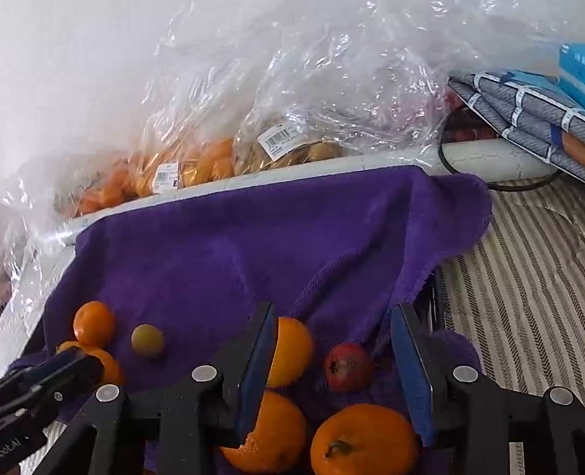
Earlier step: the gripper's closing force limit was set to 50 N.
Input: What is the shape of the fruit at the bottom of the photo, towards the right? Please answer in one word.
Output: Round
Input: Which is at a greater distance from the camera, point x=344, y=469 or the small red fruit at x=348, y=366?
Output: the small red fruit at x=348, y=366
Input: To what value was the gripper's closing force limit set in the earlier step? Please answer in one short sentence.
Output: The closing force limit was set to 50 N.
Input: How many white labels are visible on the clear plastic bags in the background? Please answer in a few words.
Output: Two white labels.
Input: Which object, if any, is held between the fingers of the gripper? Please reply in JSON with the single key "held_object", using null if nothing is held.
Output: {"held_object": null}
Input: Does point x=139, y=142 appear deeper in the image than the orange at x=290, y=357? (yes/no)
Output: yes
